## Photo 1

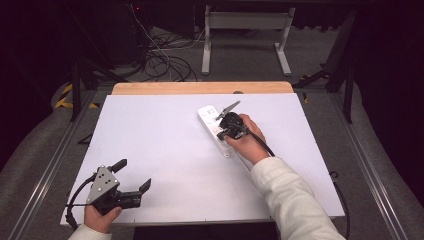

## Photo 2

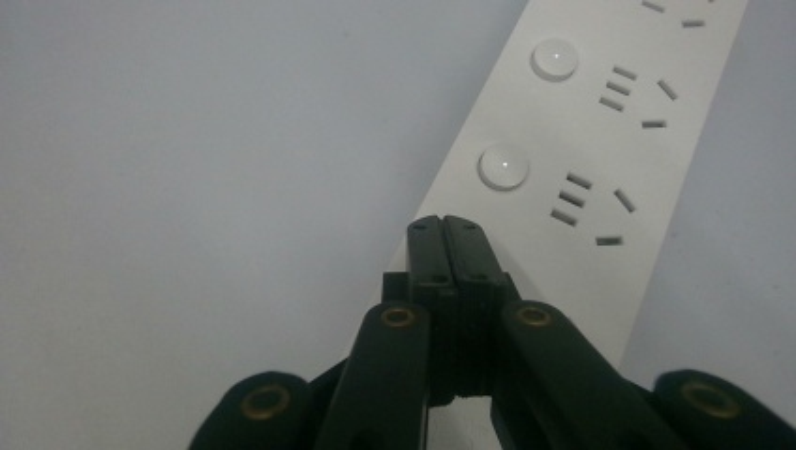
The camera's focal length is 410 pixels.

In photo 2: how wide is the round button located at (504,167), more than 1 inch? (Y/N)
N
